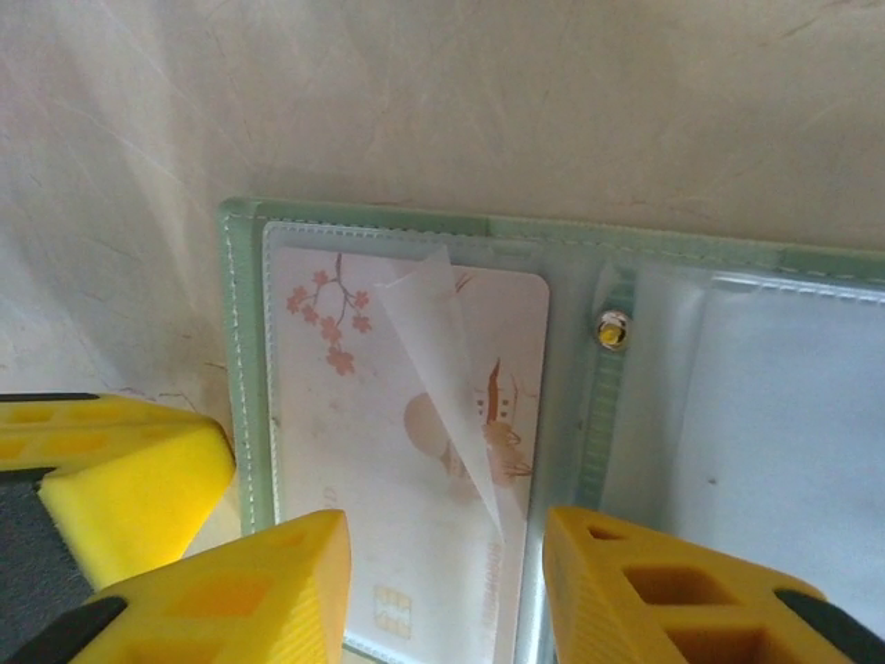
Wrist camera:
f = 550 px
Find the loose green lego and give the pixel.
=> no loose green lego in view
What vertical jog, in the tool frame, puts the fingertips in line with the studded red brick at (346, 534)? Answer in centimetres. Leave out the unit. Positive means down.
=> no studded red brick in this image
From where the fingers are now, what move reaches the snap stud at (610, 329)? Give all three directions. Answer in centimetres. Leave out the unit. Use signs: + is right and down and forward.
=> [2.5, -3.7, 0.6]
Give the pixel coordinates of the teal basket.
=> not in this picture
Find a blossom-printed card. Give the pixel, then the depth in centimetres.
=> (346, 415), 10.8 centimetres
